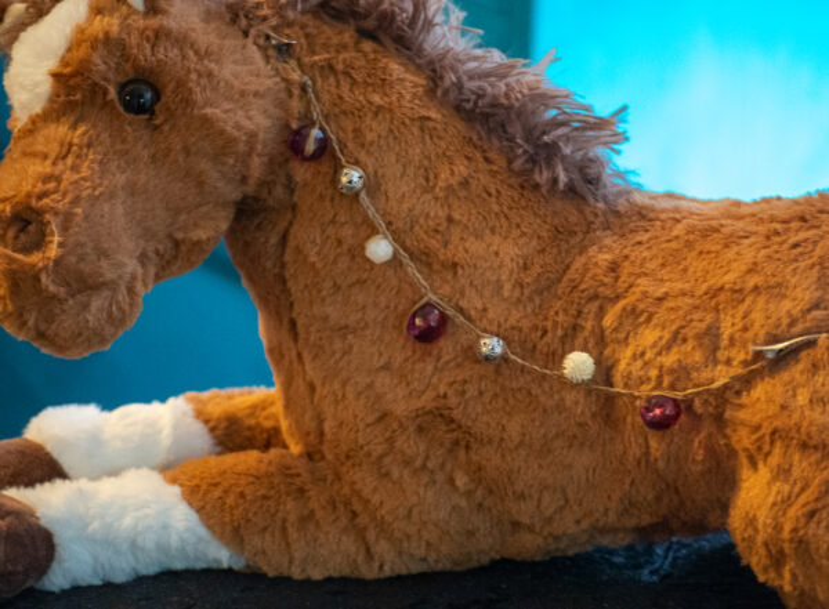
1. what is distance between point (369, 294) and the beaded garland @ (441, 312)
4.5cm
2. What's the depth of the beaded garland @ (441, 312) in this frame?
76.9cm
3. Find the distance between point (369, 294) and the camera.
78.3cm
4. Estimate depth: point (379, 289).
78.2cm
